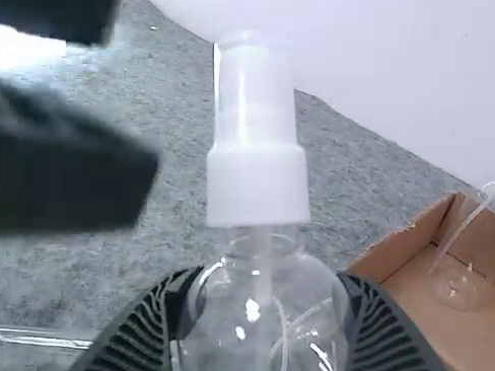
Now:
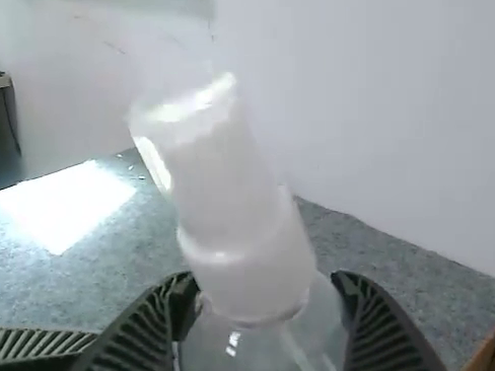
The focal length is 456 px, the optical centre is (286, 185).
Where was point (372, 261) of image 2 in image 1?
[334, 138]
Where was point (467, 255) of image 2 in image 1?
[425, 148]
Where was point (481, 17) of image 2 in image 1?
out of view
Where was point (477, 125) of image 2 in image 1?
[468, 8]
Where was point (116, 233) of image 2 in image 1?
[64, 62]
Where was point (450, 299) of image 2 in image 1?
[404, 180]
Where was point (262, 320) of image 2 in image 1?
moved
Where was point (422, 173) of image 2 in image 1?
[401, 57]
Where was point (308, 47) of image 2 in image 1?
out of view
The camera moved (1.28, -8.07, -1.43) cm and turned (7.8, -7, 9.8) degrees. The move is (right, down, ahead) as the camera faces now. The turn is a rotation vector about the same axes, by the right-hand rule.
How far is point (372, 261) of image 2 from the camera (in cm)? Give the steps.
Same point in image 1: (334, 138)
Lens distortion: small
Without the rotation = (334, 138) rotated by (-7.8, 7, -9.8) degrees = (387, 187)
Shift in y = 187 - 261 = -74 px
Pixels from centre = 187 - 185 = 2 px
Depth = (focal length × move down - pixels from centre × move ahead) / shift = (456 × (-8.07) - 2 × (-1.43)) / (-74) = (-3679.92 - (-2.86)) / (-74) = -3677.06 / (-74) = 49.7 cm
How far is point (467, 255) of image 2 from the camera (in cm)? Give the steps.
Same point in image 1: (425, 148)
Lens distortion: small
Without the rotation = (425, 148) rotated by (-7.8, 7, -9.8) degrees = (484, 181)
Shift in y = 181 - 255 = -74 px
Pixels from centre = 181 - 185 = -4 px
Depth = (focal length × move down - pixels from centre × move ahead) / shift = (456 × (-8.07) - (-4) × (-1.43)) / (-74) = (-3679.92 - 5.72) / (-74) = -3685.64 / (-74) = 49.8 cm
